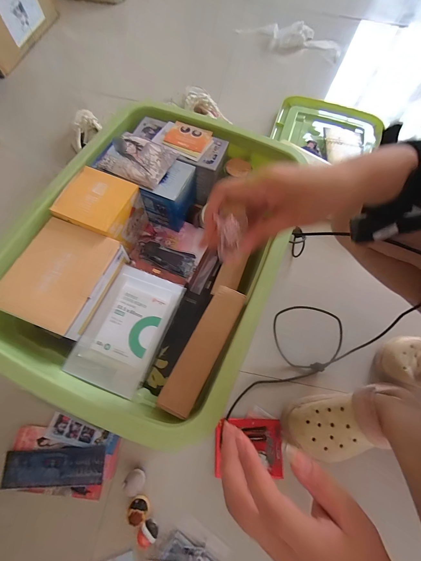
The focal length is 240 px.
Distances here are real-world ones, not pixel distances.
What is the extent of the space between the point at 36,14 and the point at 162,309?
1.323 metres

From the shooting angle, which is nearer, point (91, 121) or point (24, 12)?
point (91, 121)

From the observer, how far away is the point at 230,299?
12.03 inches

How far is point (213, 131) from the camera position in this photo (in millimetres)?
415

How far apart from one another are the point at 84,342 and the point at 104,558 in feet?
1.272

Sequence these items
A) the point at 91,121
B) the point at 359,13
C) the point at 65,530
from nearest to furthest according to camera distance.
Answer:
the point at 65,530 < the point at 91,121 < the point at 359,13

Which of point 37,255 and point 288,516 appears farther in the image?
point 37,255

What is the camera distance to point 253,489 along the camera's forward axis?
0.162 meters

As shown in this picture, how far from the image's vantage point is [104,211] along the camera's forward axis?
0.336m

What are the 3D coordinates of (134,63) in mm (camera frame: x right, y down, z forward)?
(-401, -1148, 1289)

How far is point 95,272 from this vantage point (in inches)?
12.59

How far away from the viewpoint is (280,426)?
478 mm

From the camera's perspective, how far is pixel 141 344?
1.002ft

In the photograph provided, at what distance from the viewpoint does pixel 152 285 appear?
1.112ft

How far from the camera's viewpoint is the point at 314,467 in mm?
179

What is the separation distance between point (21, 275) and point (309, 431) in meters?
0.511

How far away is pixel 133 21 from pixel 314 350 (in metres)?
1.646

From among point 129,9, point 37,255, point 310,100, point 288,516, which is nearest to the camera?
point 288,516

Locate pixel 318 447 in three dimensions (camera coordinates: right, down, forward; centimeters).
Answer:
(18.8, 29.1, 42.5)

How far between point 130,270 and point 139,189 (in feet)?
0.398

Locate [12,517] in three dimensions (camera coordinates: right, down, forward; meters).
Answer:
(-0.351, 0.420, 0.432)

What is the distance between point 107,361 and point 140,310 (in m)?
0.072
